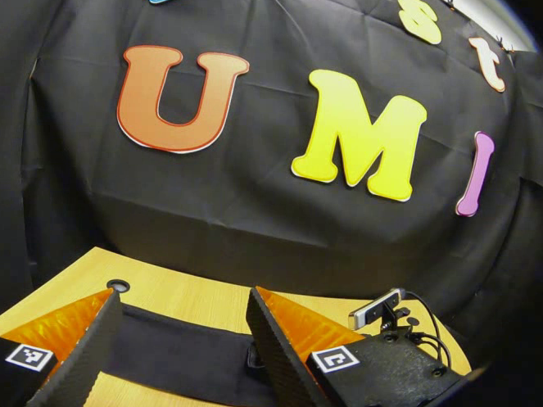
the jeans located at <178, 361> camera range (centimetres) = 33.2
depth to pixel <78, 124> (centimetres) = 46.8
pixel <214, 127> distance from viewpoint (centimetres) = 52.7
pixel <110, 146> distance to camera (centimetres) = 50.1
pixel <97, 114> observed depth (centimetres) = 47.7
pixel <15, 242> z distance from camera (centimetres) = 44.7
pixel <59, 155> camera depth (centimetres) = 48.2
